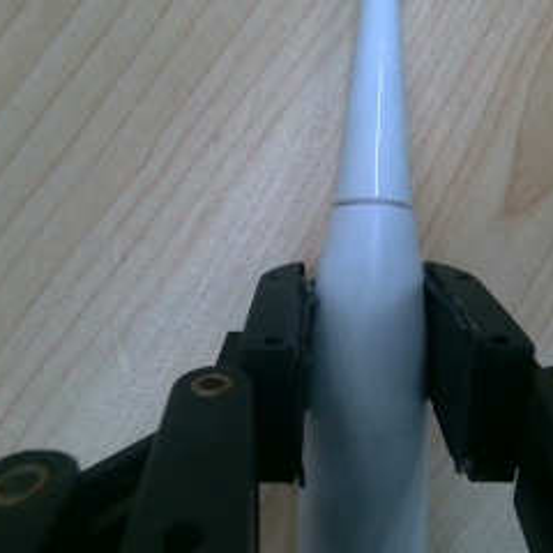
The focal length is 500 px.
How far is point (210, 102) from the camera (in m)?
0.12
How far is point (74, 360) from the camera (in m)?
0.11
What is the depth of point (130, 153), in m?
0.12
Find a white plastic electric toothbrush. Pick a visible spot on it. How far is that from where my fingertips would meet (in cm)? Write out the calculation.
Where the fingertips would meet: at (354, 309), depth ~ 11.4 cm
White plastic electric toothbrush: at (367, 346), depth ~ 8.5 cm
Ahead = object depth - fingertip depth = 8.5 - 11.4 = -2.9 cm
Right of the fingertips ~ 0.0 cm
Down from the fingertips ~ 0.4 cm
Distance = sqrt(ahead**2 + right**2 + down**2) = sqrt((-2.9)**2 + 0.0**2 + 0.4**2) = 2.9 cm
